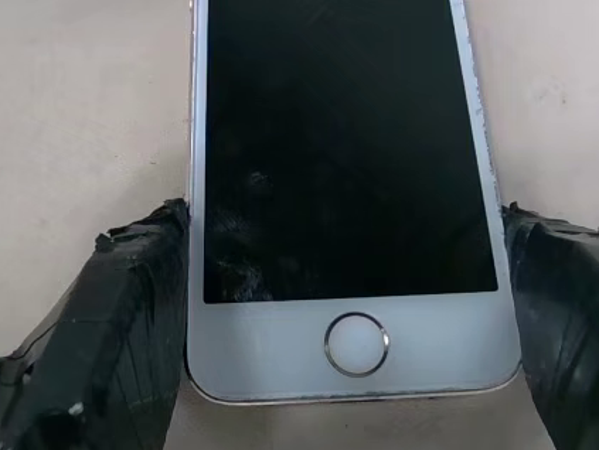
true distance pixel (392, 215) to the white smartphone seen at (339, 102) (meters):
0.025
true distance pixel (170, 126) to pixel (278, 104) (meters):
0.021
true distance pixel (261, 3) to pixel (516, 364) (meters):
0.082
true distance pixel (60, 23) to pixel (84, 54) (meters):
0.010
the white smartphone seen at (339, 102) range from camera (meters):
0.106
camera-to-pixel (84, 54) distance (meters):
0.113
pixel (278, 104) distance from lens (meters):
0.106
